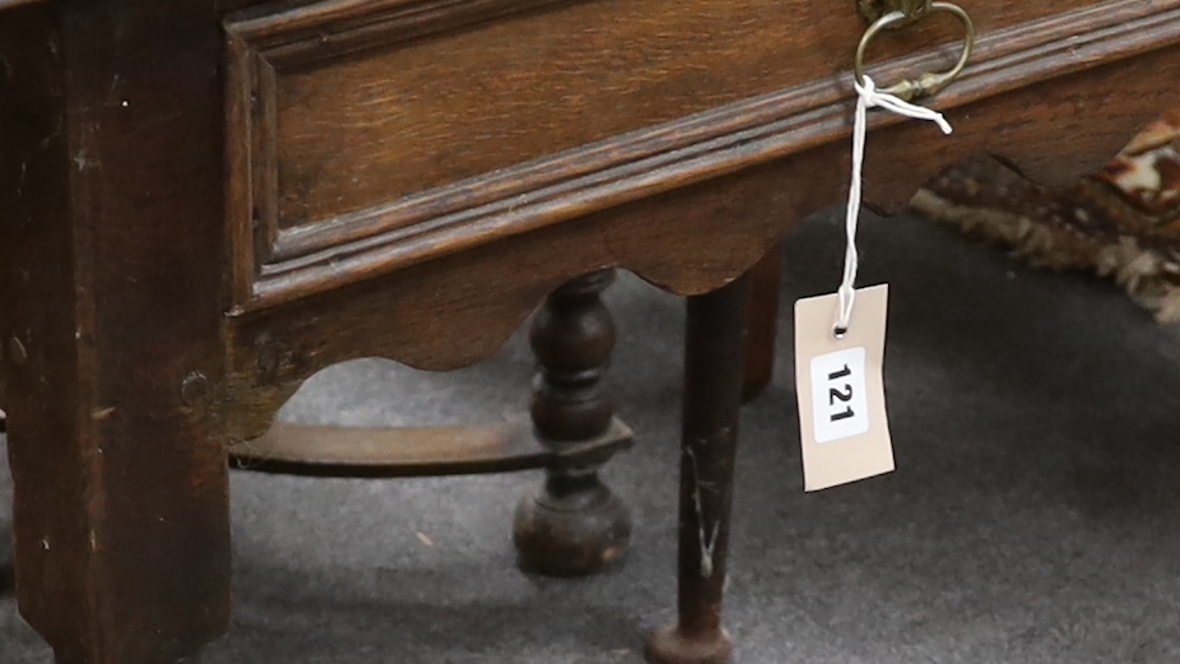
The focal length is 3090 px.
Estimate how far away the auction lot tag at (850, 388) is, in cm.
129.4
